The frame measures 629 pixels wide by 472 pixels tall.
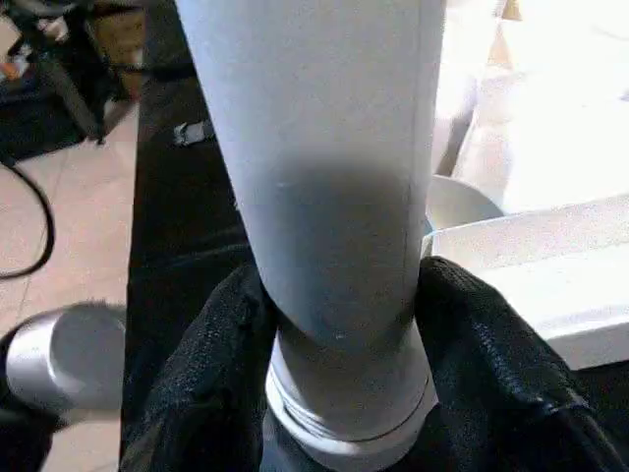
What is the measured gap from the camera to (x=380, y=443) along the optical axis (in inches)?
4.78

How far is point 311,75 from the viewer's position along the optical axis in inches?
2.08
